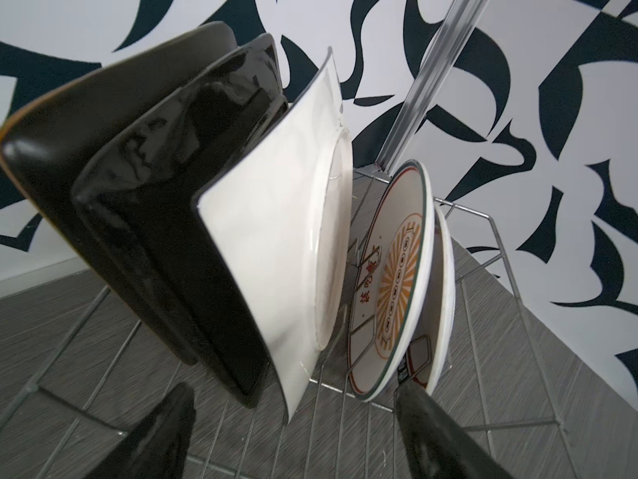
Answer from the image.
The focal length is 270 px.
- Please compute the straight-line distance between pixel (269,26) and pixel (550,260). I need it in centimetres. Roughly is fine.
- Around 52 cm.
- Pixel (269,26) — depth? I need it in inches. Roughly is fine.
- Around 11 in.
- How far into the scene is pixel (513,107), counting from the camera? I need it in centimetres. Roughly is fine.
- Around 43 cm.
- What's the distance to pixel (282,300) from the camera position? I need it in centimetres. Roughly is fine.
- Around 13 cm.
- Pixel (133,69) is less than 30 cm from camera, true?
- Yes.
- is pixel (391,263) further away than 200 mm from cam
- Yes.
